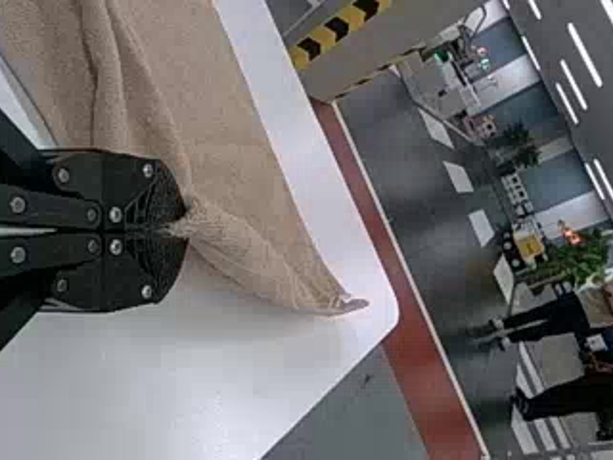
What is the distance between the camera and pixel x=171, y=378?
0.27 metres
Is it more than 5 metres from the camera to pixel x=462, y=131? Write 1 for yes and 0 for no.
1
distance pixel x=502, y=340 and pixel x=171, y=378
5.14 metres
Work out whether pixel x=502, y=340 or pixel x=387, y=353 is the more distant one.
Pixel x=502, y=340
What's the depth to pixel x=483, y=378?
3.59 metres
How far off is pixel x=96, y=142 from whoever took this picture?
0.29 metres
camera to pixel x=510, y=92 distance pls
13.19 metres
